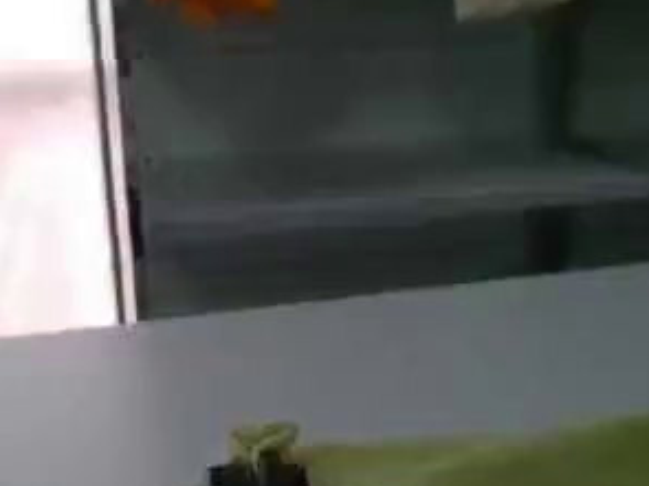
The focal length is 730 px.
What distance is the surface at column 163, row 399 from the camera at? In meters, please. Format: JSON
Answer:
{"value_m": 0.433}
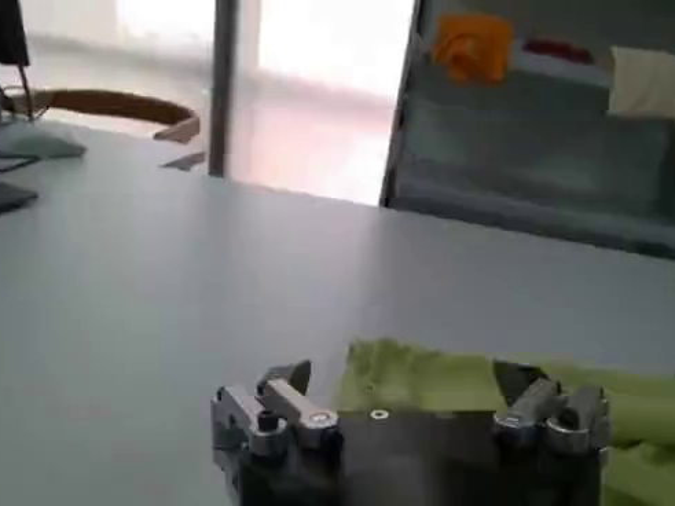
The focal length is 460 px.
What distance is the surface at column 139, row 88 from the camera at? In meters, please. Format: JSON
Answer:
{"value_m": 1.862}
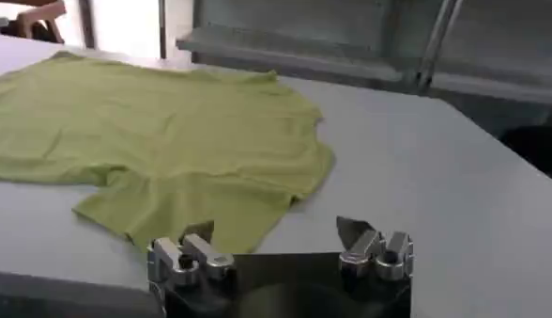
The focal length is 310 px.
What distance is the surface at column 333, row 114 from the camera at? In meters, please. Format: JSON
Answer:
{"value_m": 0.557}
